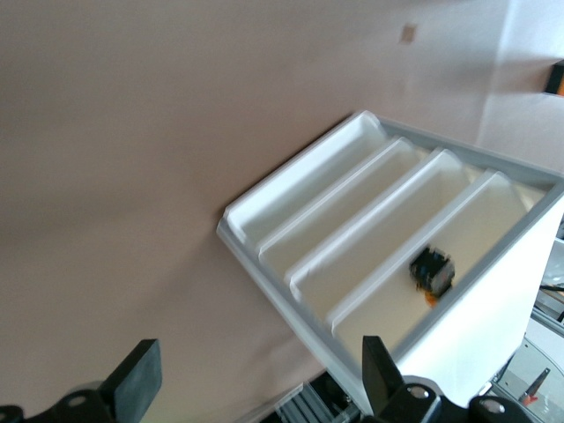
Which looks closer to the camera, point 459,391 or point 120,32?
point 120,32

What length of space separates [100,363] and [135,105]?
344 millimetres

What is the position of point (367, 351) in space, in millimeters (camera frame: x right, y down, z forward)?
(33, 54, 136)

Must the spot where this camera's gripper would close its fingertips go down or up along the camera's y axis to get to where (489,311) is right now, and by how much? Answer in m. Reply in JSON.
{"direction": "down", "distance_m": 0.039}

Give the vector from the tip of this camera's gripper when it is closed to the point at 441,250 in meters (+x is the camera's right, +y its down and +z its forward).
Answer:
(0.180, -0.024, 0.202)

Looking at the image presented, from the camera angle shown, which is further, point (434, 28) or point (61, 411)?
point (434, 28)

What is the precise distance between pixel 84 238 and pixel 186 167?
0.443 ft

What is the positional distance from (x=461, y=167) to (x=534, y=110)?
0.682 metres

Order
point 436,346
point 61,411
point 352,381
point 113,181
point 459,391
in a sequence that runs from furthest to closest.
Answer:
point 459,391 > point 113,181 > point 436,346 > point 352,381 > point 61,411

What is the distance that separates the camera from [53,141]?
12.40 inches

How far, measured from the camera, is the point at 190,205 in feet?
1.405

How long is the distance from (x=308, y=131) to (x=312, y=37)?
12.0cm

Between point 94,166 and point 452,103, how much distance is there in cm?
62.5

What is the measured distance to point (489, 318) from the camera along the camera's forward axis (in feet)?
1.200

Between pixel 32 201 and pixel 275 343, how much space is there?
0.491m

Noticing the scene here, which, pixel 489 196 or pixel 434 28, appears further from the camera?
pixel 434 28

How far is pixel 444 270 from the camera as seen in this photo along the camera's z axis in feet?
1.139

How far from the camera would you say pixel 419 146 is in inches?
17.61

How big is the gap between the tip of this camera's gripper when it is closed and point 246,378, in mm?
572

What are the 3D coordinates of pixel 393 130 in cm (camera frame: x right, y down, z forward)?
(15.0, -11.7, 47.0)

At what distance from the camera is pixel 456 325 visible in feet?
1.022

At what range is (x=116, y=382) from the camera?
115 mm

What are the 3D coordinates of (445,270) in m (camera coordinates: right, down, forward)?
(0.164, 0.056, 0.348)

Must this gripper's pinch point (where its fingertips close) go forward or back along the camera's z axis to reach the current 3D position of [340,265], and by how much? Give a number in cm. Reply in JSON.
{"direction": "forward", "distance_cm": 21.7}

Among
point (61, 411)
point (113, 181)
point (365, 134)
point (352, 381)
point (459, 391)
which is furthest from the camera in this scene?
point (365, 134)

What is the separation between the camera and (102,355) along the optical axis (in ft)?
1.478

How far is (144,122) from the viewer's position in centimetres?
35.4
